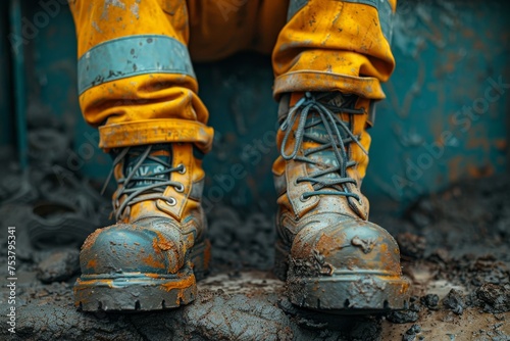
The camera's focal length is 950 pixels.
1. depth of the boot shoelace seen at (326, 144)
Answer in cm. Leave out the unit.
98.6
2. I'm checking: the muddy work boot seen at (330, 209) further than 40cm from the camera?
yes
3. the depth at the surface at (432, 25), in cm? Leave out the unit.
131.7
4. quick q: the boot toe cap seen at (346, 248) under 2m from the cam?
yes
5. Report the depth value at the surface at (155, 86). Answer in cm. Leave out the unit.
98.6
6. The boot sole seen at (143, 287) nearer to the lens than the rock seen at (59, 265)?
yes
